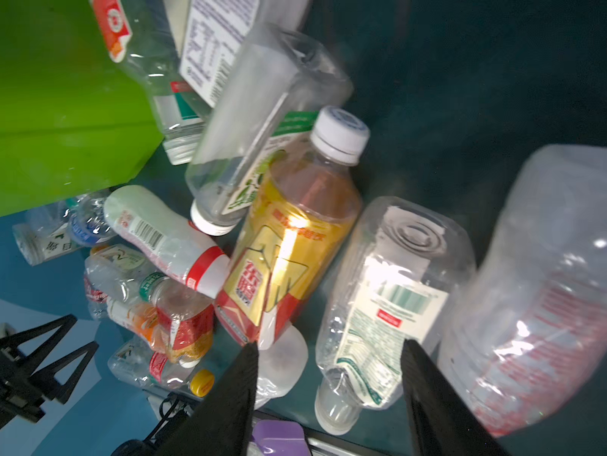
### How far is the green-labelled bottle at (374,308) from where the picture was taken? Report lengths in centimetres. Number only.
14

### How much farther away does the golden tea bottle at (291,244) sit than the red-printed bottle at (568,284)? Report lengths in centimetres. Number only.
7

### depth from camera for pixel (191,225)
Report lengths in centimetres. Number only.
30

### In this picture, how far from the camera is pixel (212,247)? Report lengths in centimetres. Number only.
29

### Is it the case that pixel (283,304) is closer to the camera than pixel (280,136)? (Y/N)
N

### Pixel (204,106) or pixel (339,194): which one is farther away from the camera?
pixel (204,106)

